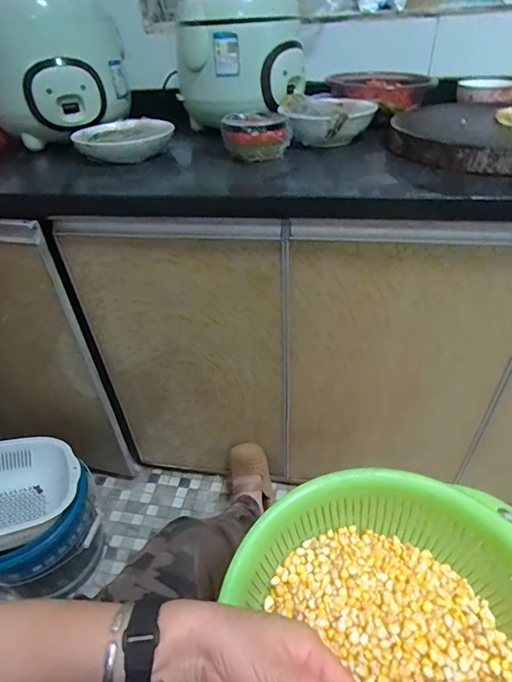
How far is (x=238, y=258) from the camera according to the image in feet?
2.301

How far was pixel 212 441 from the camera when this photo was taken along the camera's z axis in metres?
1.040

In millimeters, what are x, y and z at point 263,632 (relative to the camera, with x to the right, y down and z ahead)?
(5, 220, 309)

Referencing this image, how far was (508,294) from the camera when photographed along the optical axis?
2.099 ft

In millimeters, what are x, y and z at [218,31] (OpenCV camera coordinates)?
(-66, -546, 722)

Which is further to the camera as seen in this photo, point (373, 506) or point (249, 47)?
point (249, 47)

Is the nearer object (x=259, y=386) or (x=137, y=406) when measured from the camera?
(x=259, y=386)

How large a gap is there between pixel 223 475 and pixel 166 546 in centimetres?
56.8

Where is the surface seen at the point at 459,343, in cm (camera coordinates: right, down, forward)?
(36.2, 0.5, 72.6)

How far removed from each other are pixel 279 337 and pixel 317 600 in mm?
464

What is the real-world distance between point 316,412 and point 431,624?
49.5 cm

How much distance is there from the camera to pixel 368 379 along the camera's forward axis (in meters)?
0.817

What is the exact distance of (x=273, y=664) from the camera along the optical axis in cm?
29.3

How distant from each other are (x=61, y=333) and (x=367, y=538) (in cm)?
75.1

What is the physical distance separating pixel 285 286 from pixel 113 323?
1.264 ft

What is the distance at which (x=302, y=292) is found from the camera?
71.5cm

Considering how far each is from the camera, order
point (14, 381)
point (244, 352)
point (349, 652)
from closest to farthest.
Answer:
point (349, 652)
point (244, 352)
point (14, 381)

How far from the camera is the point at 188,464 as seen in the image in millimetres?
1185

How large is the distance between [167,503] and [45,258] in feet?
2.292

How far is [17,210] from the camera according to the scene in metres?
0.669

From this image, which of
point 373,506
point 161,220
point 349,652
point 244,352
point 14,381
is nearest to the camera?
point 349,652

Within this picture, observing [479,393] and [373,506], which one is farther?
[479,393]

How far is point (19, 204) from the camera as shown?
2.142ft
